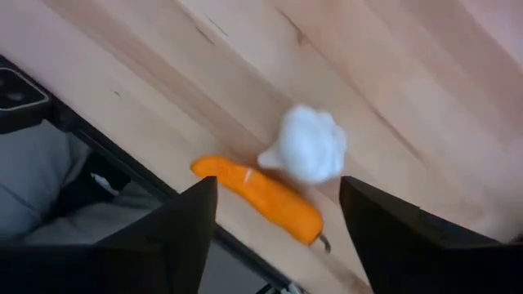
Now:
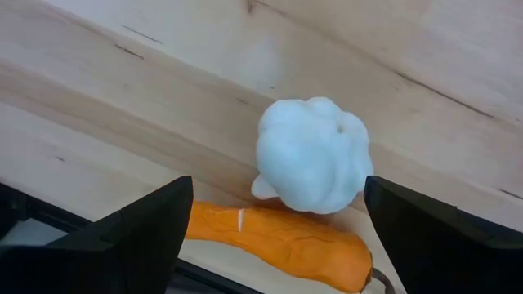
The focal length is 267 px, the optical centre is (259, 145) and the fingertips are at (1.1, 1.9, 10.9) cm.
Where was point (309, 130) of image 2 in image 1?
[317, 131]
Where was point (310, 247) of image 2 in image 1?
[288, 206]
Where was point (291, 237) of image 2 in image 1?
[277, 196]
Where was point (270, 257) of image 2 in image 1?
[260, 206]
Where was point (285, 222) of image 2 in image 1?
[276, 187]
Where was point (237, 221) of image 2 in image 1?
[244, 176]
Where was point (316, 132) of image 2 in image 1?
[320, 135]
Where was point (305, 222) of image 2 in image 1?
[288, 190]
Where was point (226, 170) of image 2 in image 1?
[242, 139]
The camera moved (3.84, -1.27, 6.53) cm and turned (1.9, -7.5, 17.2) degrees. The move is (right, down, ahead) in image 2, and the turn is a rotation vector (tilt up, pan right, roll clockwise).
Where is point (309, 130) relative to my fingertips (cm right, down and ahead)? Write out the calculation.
Match in image 1: (317, 131)
Lens distortion: small
Corrected for the turn = (317, 131) rotated by (-1.9, 7.5, -17.2) degrees = (348, 117)
Parallax in x = 348 − 309 = 39 px
Pixels from centre = 348 − 259 = 89 px
Depth = (focal length × move right − pixels from centre × move ahead) / parallax = (267 × 3.84 − 89 × 6.53) / 39 = (1025.28 − 581.17) / 39 = 444.11 / 39 = 11.4 cm
Right of the camera = (x − centre x) × depth / focal length = (309 − 259) × 11.4 / 267 = 2.1 cm
Down from the camera = (y − centre y) × depth / focal length = (130 − 145) × 11.4 / 267 = -0.6 cm
From the fingertips = (right, down, depth) − fingertips = (2.1, -0.6, 11.4) − (1.1, 1.9, 10.9) = (1.0, -2.5, 0.5) cm
Between the fingers? no
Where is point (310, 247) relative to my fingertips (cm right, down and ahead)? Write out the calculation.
Match in image 1: (288, 206)
Lens distortion: small
Corrected for the turn = (288, 206) rotated by (-1.9, 7.5, -17.2) degrees = (343, 200)
Parallax in y = 200 − 247 = -47 px
Pixels from centre = 200 − 145 = 55 px
Depth = (focal length × move down − pixels from centre × move ahead) / parallax = (267 × (-1.27) − 55 × 6.53) / (-47) = (-339.09 − 359.15) / (-47) = -698.24 / (-47) = 14.9 cm
Right of the camera = (x − centre x) × depth / focal length = (310 − 259) × 14.9 / 267 = 2.8 cm
Down from the camera = (y − centre y) × depth / focal length = (247 − 145) × 14.9 / 267 = 5.7 cm
From the fingertips = (right, down, depth) − fingertips = (2.8, 5.7, 14.9) − (1.1, 1.9, 10.9) = (1.7, 3.8, 4.0) cm
Between the fingers? no
